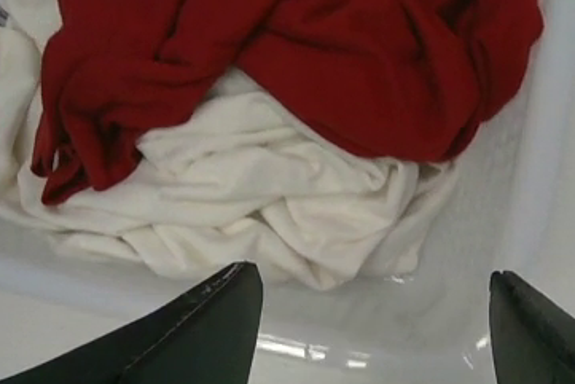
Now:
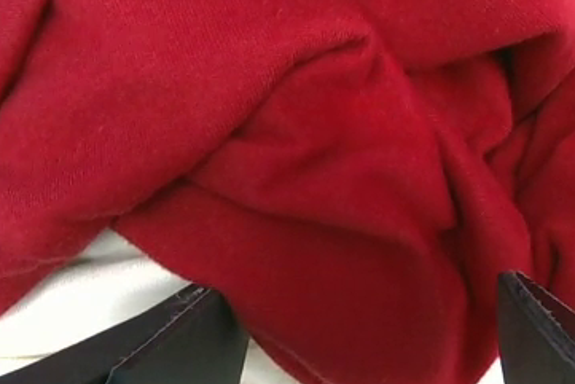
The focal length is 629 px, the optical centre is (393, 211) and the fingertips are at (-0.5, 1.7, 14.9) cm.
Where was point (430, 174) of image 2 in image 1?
[394, 13]
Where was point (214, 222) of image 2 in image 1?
[279, 49]
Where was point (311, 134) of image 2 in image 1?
out of view
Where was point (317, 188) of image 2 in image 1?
[333, 22]
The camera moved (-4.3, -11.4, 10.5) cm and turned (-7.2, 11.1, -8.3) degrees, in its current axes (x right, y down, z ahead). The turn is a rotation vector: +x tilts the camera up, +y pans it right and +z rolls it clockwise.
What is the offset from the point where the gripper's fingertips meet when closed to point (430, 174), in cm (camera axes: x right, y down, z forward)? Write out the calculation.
In image 1: (394, 13)
Lens distortion: small
With the camera's turn undone = (394, 13) rotated by (7.2, -11.1, 8.3) degrees = (305, -88)
Parallax in y = -88 - 174 = -262 px
Pixels from centre = -88 - 211 = -299 px
Depth = (focal length × move down - pixels from centre × move ahead) / parallax = (629 × (-11.4) - (-299) × 10.5) / (-262) = (-7170.6 - (-3139.5)) / (-262) = -4031.1 / (-262) = 15.4 cm
Right of the camera = (x - centre x) × depth / focal length = (430 - 393) × 15.4 / 629 = 0.9 cm
Down from the camera = (y - centre y) × depth / focal length = (174 - 211) × 15.4 / 629 = -0.9 cm
From the fingertips = (right, down, depth) - fingertips = (0.9, -0.9, 15.4) - (-0.5, 1.7, 14.9) = (1.4, -2.6, 0.5) cm
Would closing now pinch that exact spot? no
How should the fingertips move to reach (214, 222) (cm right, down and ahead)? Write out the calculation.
In image 1: (279, 49)
Lens distortion: small
With the camera's turn undone = (279, 49) rotated by (7.2, -11.1, 8.3) degrees = (173, -76)
Parallax in y = -76 - 222 = -298 px
Pixels from centre = -76 - 211 = -287 px
Depth = (focal length × move down - pixels from centre × move ahead) / parallax = (629 × (-11.4) - (-287) × 10.5) / (-298) = (-7170.6 - (-3013.5)) / (-298) = -4157.1 / (-298) = 14.0 cm
Right of the camera = (x - centre x) × depth / focal length = (214 - 393) × 14.0 / 629 = -4.0 cm
Down from the camera = (y - centre y) × depth / focal length = (222 - 211) × 14.0 / 629 = 0.2 cm
From the fingertips = (right, down, depth) - fingertips = (-4.0, 0.2, 14.0) - (-0.5, 1.7, 14.9) = (-3.5, -1.5, -0.9) cm
Would closing now pinch that exact spot? maybe
